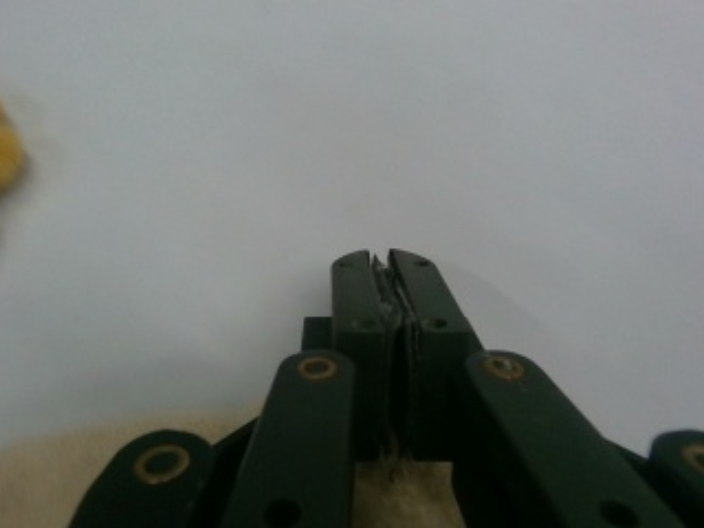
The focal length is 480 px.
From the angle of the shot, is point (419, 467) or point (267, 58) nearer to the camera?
point (419, 467)

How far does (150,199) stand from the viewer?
0.122 metres

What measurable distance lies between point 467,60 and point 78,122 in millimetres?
115

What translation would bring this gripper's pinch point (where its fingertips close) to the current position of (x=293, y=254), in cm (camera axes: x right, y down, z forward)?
(-2.0, -0.9, 0.6)

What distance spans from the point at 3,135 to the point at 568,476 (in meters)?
0.140

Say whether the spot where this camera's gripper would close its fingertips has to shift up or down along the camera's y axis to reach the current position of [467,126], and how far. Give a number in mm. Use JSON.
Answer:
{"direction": "up", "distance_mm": 46}

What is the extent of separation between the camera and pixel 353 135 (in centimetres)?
13.3

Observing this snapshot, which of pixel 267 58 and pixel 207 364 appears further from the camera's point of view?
pixel 267 58

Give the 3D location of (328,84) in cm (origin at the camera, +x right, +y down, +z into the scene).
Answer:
(-0.7, -5.2, 13.9)

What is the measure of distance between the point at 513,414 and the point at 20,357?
0.343 feet

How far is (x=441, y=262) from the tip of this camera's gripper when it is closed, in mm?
20

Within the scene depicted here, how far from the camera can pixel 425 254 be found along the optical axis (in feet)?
0.397

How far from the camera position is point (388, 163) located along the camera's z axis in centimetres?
13.0

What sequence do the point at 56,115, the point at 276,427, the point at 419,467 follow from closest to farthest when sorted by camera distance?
the point at 276,427 < the point at 419,467 < the point at 56,115

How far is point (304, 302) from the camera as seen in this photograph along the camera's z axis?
0.361 ft

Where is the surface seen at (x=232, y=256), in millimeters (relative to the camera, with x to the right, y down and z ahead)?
(-30, -2, 117)

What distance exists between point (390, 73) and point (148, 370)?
0.345ft

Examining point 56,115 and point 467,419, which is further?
point 56,115

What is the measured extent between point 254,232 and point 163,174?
0.030 m

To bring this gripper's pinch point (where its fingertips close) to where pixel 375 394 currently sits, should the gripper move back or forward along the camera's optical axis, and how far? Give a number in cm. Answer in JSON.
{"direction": "back", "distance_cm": 3.7}

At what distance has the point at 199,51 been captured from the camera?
142 mm

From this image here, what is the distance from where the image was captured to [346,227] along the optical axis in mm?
122

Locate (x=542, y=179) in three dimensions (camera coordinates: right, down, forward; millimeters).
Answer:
(52, -23, 132)

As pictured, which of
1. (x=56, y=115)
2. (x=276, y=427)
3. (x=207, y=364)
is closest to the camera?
(x=276, y=427)

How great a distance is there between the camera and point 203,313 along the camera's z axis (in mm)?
112

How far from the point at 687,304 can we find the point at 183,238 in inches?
5.01

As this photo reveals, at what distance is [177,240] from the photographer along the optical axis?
4.65 inches
